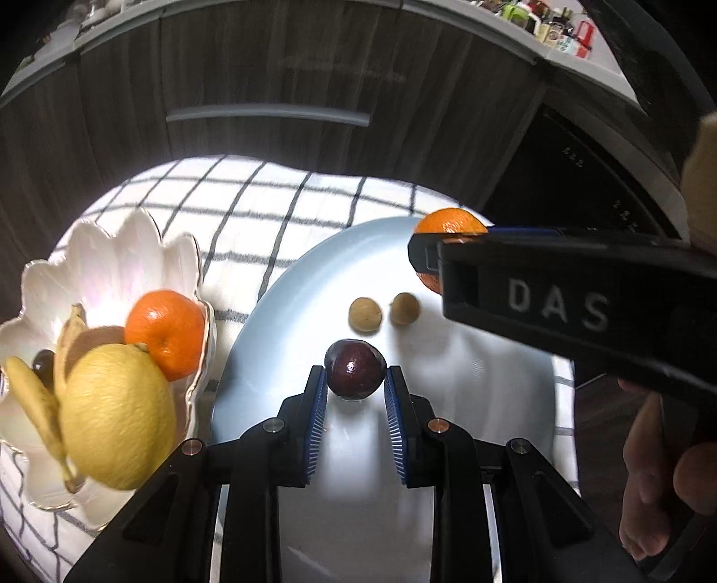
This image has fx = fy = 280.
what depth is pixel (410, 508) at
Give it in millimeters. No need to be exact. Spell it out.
one hundred thirty-one millimetres

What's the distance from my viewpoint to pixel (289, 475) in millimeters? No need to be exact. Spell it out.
sixty-two millimetres

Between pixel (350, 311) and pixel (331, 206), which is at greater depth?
pixel (331, 206)

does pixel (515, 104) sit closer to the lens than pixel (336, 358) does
nope

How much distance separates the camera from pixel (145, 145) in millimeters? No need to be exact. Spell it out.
five hundred sixty-five millimetres

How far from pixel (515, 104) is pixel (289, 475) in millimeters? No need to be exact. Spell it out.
eight hundred thirty-six millimetres

